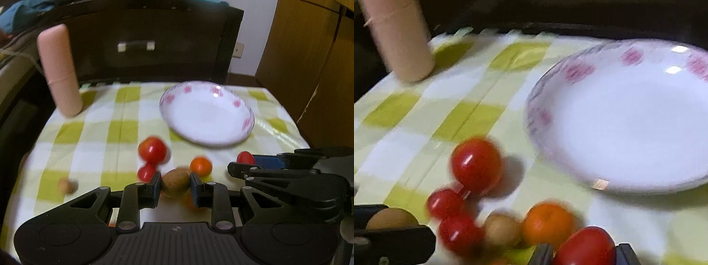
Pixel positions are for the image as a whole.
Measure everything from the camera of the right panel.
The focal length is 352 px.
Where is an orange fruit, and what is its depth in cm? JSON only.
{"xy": [549, 222], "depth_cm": 21.2}
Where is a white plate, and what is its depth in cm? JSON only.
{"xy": [644, 122], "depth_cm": 28.5}
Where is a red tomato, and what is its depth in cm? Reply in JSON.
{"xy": [584, 261], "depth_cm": 12.9}
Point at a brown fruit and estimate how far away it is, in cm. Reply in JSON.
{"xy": [502, 231], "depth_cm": 21.2}
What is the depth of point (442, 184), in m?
0.268
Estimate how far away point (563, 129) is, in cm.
28.0
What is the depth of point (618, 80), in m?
0.319
